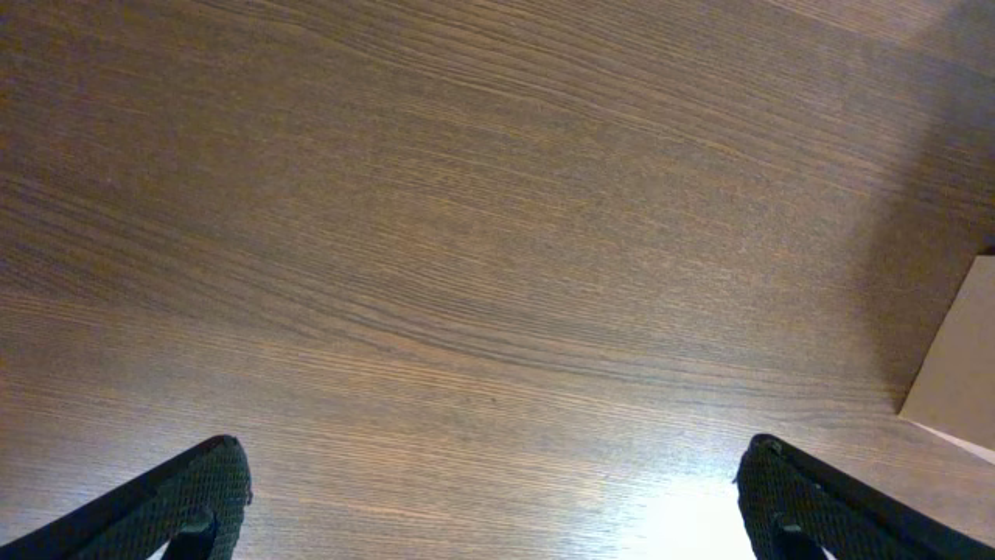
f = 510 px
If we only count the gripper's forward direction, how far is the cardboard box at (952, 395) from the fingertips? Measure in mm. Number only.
214
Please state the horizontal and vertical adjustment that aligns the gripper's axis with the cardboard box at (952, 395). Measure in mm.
right 322, down 157
